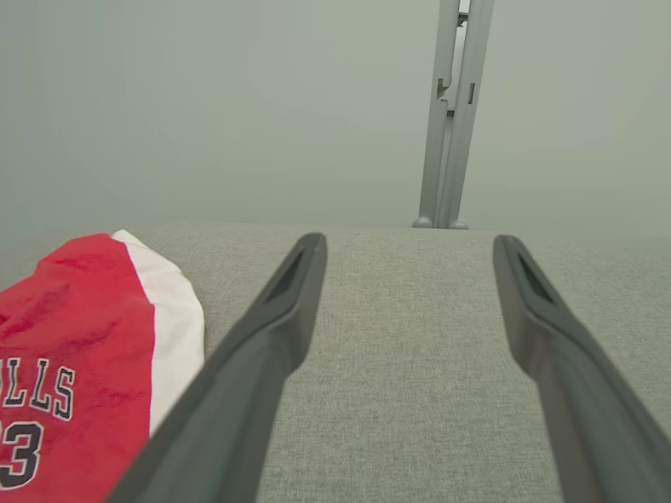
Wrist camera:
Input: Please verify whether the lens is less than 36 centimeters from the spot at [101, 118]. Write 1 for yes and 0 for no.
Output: 0
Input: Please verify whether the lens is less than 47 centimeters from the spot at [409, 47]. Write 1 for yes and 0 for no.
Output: 0
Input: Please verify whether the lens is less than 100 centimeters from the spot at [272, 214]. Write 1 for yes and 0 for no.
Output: 1
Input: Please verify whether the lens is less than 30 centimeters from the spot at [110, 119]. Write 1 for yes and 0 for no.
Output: 0
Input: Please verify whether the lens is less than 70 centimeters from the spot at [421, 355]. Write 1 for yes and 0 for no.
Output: 1
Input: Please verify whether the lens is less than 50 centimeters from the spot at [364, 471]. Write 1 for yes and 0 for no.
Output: 1
